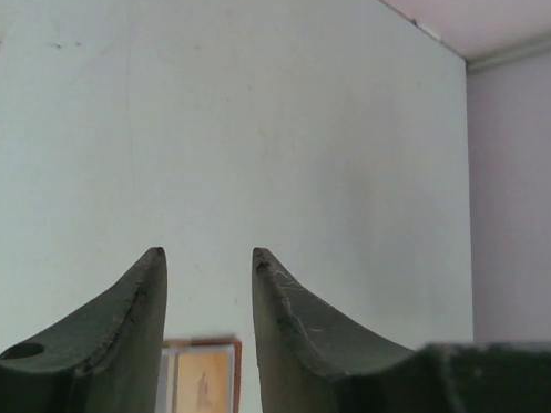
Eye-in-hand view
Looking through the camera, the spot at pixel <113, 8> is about 42.7 centimetres away.
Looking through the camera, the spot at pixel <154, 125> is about 44.5 centimetres away.
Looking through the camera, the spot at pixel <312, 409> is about 6.1 centimetres away.
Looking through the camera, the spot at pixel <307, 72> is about 61.5 centimetres away.
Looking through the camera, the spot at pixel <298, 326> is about 8.7 centimetres away.
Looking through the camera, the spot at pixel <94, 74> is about 40.7 centimetres away.
